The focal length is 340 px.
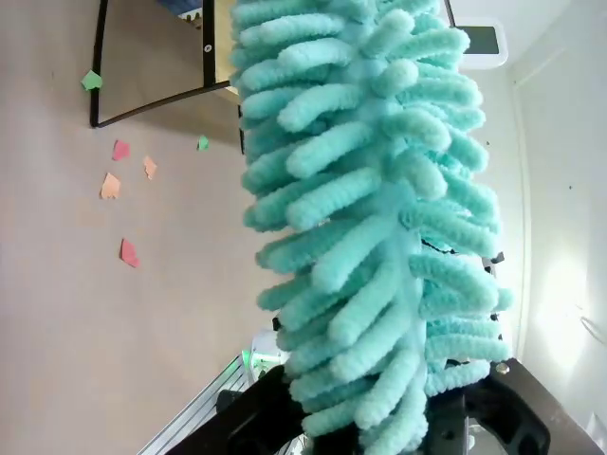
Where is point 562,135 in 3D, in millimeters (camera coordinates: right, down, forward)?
(2047, -769, 2083)

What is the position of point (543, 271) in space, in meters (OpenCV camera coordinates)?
(2.153, 0.349, 2.537)

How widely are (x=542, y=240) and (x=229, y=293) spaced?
298.5 centimetres

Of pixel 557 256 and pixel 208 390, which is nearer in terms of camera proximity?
pixel 208 390

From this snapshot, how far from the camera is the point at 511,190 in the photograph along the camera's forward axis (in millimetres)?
2826

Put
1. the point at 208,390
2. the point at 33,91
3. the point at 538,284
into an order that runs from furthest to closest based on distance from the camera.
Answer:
the point at 538,284, the point at 208,390, the point at 33,91

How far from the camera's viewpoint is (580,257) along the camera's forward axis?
1958mm

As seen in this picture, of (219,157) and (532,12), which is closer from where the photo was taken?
(219,157)

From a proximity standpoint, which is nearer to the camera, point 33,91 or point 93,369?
point 33,91

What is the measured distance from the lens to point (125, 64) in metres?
0.361

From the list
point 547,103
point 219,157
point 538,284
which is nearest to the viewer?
point 219,157

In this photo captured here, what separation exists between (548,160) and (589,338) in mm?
1493

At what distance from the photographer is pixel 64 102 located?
10.83 inches

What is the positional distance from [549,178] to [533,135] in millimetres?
459

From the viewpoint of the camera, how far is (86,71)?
299 mm

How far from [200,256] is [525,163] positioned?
10.725 ft

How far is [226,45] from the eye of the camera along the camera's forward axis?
0.916ft

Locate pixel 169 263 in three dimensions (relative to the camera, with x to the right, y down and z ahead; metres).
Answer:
(-0.188, 0.043, 0.456)

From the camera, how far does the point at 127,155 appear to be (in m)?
0.377

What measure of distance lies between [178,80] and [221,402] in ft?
2.292

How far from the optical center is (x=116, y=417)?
1.030 ft

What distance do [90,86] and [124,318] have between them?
0.270 metres

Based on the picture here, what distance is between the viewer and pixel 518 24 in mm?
1953
